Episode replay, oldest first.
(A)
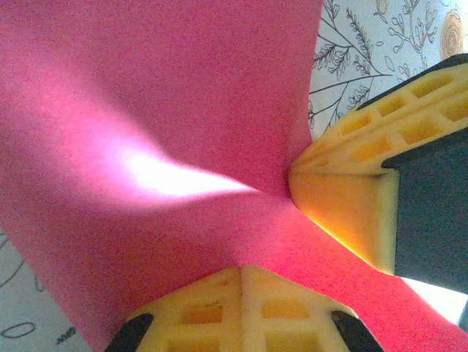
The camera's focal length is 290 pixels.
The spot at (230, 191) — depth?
8.7 cm from the camera.
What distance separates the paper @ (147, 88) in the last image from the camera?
Somewhere near 6.7 cm.
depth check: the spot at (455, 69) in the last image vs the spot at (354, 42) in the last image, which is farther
Looks like the spot at (354, 42) in the last image.
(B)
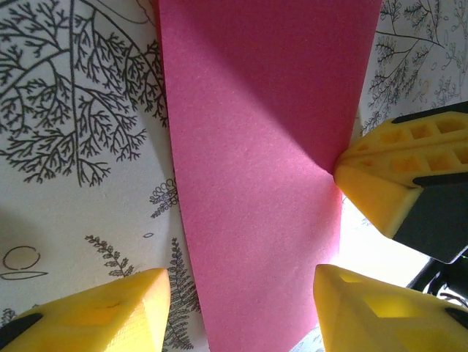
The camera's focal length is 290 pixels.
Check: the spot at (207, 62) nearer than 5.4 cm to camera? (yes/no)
no
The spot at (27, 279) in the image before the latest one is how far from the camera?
The camera is 6.0 cm from the spot at (27, 279) in the image before the latest one.
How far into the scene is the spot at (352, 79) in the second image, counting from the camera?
I'd estimate 12.9 cm.
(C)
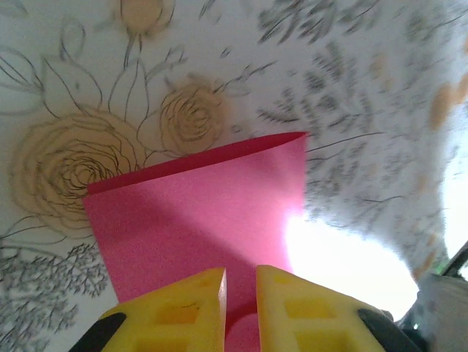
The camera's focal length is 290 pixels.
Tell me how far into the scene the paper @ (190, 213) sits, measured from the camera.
Roughly 11.5 cm.
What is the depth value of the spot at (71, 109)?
Maybe 8.4 cm.
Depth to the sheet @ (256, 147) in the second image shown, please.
I'd say 10.9 cm.
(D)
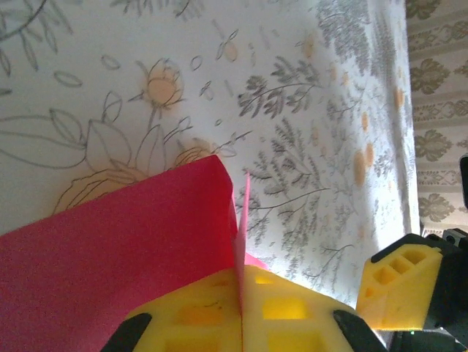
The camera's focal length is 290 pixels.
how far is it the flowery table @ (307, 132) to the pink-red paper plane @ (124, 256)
Best guess: 15.1 cm.
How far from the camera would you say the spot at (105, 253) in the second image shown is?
Maybe 8.7 cm.
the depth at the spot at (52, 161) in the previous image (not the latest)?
Estimated at 8.5 cm.
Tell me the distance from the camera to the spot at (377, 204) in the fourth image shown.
Maybe 34.5 cm.
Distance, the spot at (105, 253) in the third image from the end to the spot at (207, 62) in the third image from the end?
I'd say 6.6 cm.
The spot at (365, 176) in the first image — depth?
The spot at (365, 176) in the first image sits about 7.1 cm away.
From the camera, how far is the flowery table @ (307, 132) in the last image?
20.3 cm or so.
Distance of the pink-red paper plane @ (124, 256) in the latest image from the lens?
Estimated at 9.5 cm.
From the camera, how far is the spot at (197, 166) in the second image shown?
Depth: 9.6 cm.
